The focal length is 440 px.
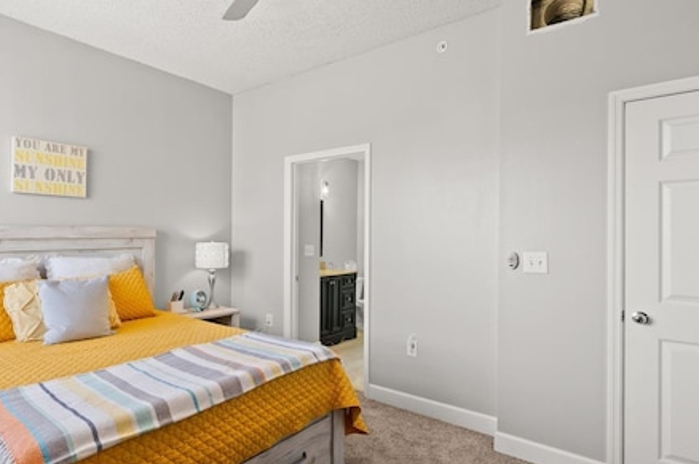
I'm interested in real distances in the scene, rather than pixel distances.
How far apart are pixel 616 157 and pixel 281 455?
2243 mm

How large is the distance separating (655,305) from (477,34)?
195 centimetres

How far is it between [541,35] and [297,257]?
8.49 feet

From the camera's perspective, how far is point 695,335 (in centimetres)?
232

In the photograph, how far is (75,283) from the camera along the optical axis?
2.45 meters

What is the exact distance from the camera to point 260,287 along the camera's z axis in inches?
171

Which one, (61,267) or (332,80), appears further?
(332,80)

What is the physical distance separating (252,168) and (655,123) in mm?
3172

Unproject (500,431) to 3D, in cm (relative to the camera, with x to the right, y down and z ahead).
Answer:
(89, 121, 281)

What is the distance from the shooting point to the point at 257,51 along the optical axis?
3.54 meters

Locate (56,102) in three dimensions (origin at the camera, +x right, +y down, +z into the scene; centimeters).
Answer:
(-216, -95, 304)

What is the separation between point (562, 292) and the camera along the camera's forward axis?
265 centimetres

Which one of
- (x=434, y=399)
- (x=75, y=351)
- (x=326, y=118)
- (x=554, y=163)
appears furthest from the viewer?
(x=326, y=118)

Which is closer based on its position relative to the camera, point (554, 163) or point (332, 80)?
point (554, 163)

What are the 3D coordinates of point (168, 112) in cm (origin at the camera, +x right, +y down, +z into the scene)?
(-165, -108, 386)

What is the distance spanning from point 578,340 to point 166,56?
3.54 metres

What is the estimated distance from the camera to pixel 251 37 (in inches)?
129

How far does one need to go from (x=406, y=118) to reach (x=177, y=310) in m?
2.47

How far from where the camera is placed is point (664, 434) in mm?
2371

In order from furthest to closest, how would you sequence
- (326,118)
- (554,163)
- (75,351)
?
(326,118) → (554,163) → (75,351)

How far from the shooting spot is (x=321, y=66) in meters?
3.90

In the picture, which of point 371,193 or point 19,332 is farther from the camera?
point 371,193

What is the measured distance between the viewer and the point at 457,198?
3205 millimetres
